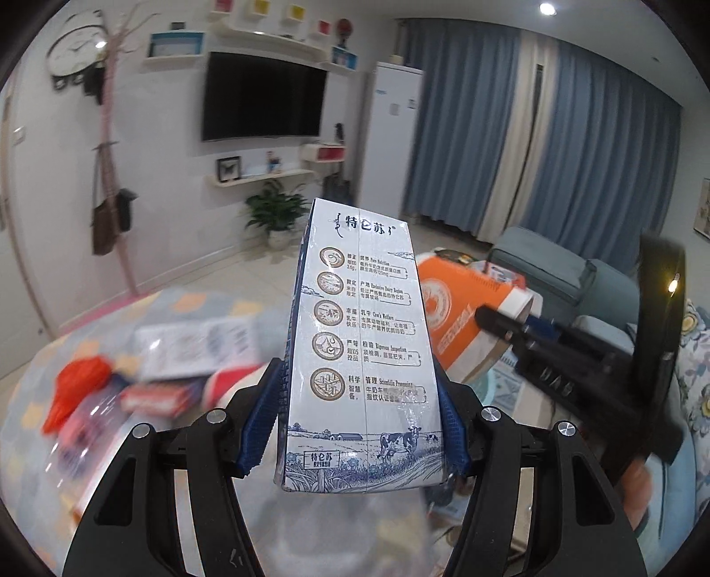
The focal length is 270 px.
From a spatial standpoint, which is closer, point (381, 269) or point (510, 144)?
point (381, 269)

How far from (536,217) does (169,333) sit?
9.405 feet

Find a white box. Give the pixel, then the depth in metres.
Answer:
[195, 346], 0.231 metres

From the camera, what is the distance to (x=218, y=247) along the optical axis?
1.837 meters

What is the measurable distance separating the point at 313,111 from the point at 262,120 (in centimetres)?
50.9

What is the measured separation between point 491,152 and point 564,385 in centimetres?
277.5

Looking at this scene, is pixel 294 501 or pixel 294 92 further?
pixel 294 92

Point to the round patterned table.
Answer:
(53, 355)

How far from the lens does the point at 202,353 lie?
0.762 ft

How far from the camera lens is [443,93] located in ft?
7.045

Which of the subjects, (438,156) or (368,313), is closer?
(368,313)

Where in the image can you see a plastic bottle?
(80, 431)

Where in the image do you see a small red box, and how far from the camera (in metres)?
(155,397), 0.162 metres

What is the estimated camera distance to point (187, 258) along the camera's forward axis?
1646mm

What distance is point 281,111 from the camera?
163.3 cm

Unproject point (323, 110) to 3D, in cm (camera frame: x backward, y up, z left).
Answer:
(-200.4, 161.3, 28.3)

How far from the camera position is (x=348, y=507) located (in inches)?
7.21

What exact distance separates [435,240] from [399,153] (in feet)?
3.115

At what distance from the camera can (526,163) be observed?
2.017 metres

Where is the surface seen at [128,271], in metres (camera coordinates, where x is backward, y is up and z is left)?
(-1.147, 0.126, 1.286)

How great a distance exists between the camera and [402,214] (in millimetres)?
2956

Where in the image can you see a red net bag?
(76, 391)
